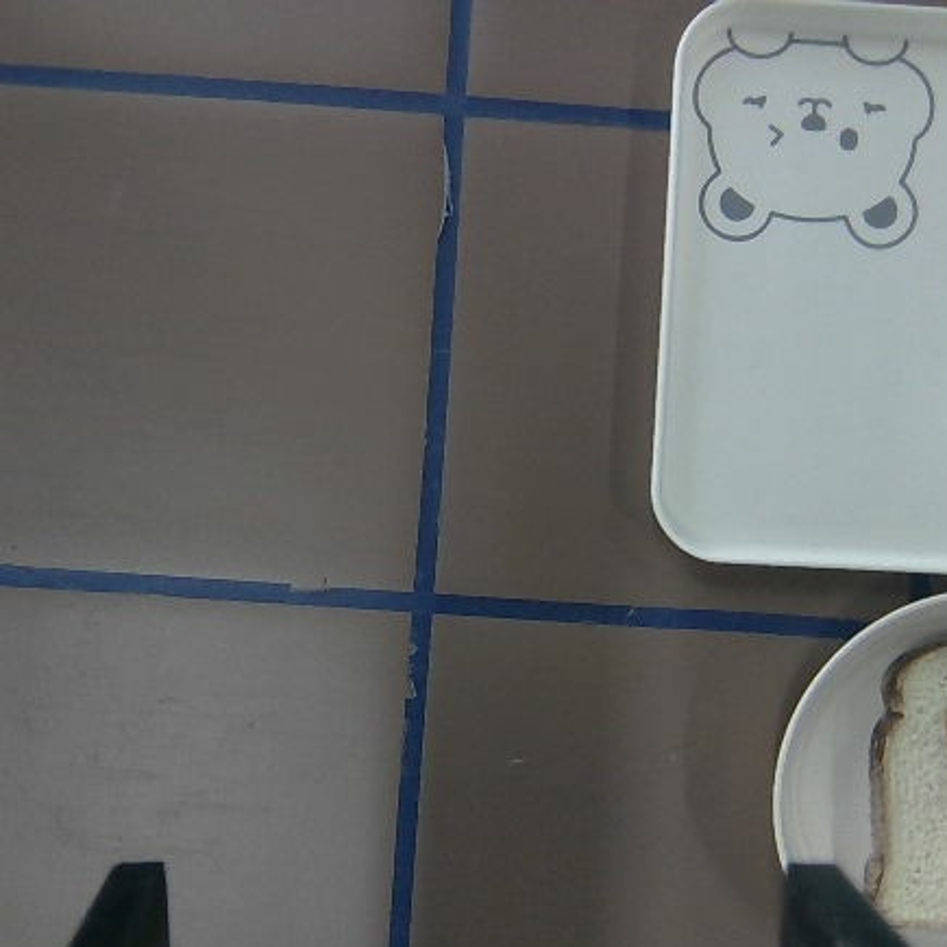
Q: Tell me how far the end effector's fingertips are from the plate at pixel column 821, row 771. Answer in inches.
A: 15.1
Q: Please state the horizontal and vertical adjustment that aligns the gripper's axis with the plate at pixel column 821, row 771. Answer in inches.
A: right by 7.7; down by 3.7
